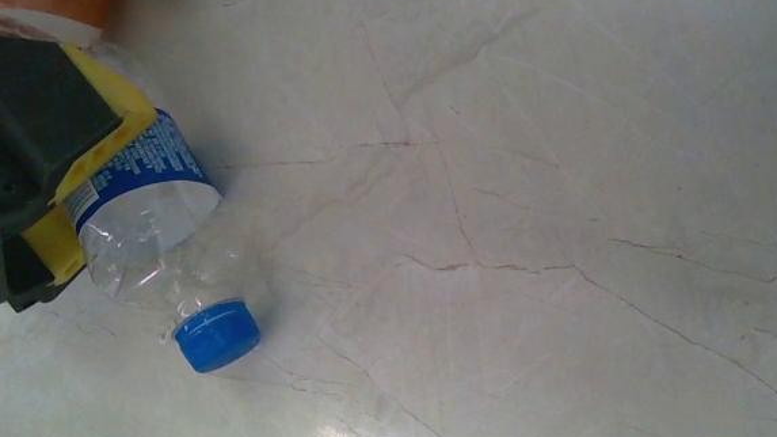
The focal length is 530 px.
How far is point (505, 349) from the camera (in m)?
0.20
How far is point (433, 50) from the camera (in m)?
0.21
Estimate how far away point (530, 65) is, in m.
0.20
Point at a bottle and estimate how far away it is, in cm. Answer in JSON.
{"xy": [157, 235], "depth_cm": 21.9}
